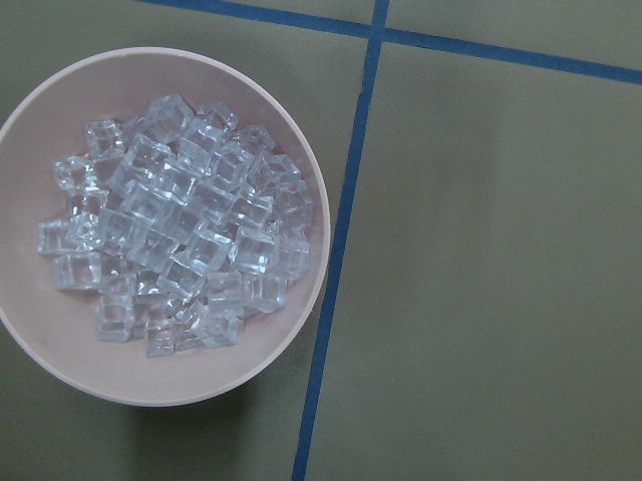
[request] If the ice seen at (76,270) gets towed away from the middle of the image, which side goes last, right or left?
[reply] Right.
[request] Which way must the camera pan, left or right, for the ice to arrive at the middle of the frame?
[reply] Left.
